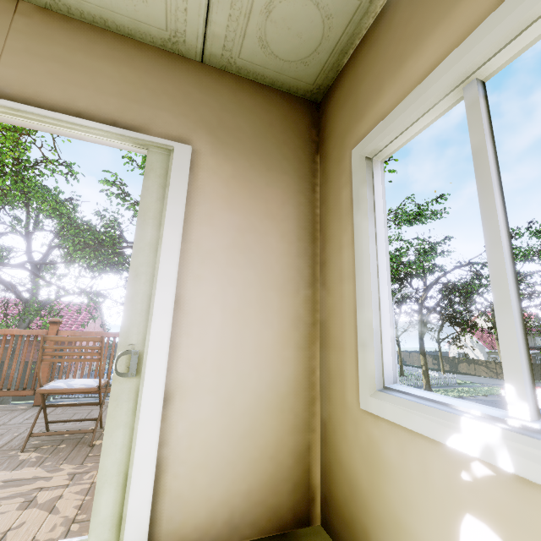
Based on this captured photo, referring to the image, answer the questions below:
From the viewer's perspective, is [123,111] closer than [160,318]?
No

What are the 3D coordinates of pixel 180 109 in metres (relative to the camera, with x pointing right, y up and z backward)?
(-0.57, 1.02, -1.71)

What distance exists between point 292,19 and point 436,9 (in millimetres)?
796

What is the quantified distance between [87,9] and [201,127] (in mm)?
856

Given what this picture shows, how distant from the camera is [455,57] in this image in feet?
3.33

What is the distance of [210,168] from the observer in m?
1.71

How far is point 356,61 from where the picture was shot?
5.51 feet

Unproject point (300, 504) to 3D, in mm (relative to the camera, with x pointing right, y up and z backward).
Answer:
(166, -1294, -1497)

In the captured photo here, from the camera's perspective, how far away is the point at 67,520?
147 centimetres

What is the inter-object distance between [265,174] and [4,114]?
1.40m

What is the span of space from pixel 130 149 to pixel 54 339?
5.98ft

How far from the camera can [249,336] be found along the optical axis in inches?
62.3

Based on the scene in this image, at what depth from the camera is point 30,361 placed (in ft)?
11.6

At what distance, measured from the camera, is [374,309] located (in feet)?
4.29

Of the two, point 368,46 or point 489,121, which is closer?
point 489,121

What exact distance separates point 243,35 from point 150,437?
2303 mm

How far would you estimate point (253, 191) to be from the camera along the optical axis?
69.9 inches

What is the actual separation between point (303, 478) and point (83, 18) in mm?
2956

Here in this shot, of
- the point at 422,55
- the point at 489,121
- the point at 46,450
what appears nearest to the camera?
the point at 489,121

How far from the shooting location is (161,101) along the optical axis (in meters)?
1.68

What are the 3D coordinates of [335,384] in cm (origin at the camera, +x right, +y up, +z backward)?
(36, -64, -152)

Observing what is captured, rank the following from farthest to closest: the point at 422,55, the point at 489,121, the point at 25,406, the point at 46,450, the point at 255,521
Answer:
the point at 25,406 → the point at 46,450 → the point at 255,521 → the point at 422,55 → the point at 489,121

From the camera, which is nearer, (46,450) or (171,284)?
(171,284)
